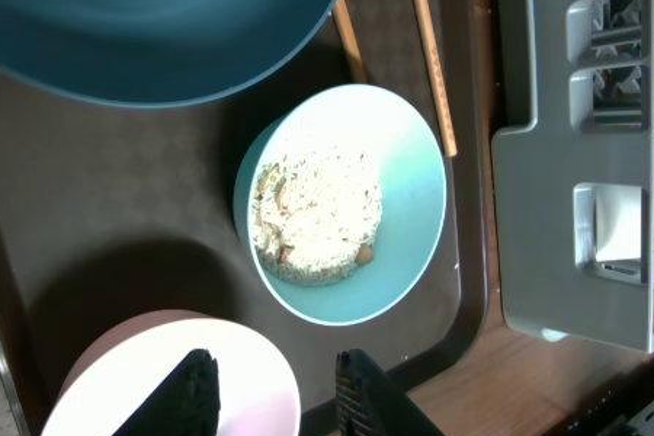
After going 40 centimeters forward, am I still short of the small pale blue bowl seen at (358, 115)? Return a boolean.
False

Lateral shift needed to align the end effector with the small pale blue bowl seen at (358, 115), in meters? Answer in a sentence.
Centering the tool tip on the small pale blue bowl seen at (358, 115) calls for a sideways translation of 0.046 meters right.

